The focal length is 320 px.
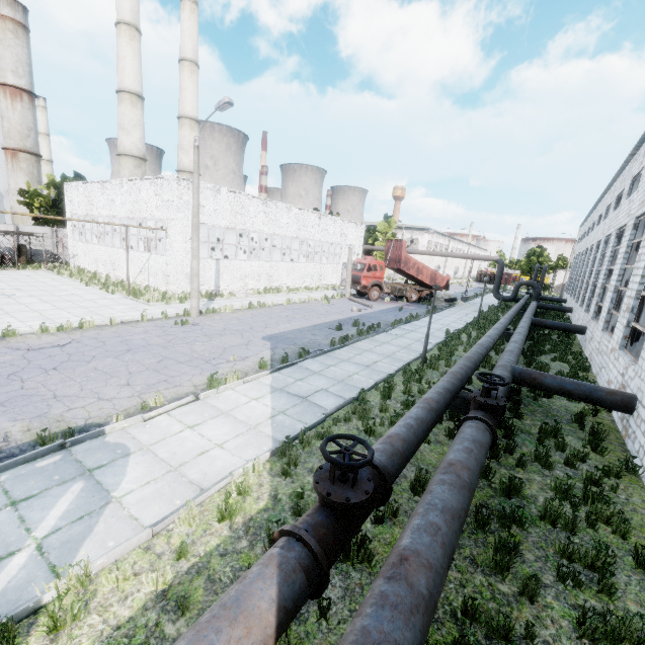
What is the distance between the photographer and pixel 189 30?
3803cm

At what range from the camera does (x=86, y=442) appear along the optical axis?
6.53 metres

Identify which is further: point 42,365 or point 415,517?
point 42,365

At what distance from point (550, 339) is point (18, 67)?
93.6 m

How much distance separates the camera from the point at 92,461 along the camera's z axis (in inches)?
238

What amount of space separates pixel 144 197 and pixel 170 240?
14.0 feet

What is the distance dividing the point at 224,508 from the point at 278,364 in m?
7.15

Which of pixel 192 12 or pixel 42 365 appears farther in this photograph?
pixel 192 12

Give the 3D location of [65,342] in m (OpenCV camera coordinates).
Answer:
(-9.35, 0.73, 11.79)

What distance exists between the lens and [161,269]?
23.1m

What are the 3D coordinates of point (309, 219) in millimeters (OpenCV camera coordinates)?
(-1334, -10421, 32671)

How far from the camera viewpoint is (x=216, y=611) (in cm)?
268

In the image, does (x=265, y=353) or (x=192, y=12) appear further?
(x=192, y=12)

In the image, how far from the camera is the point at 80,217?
105 ft

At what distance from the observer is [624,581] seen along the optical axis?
4.69 metres

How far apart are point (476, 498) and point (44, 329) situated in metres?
15.5

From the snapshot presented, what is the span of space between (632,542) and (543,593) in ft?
7.92

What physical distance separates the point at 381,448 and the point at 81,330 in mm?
13880

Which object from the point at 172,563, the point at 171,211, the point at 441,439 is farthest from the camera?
the point at 171,211

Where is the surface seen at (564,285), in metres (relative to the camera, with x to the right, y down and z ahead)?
(43.70, -6.79, 58.48)

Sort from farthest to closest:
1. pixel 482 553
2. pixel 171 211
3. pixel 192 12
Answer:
pixel 192 12, pixel 171 211, pixel 482 553

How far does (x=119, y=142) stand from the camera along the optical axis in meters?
35.2

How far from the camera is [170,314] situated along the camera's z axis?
17.2 meters
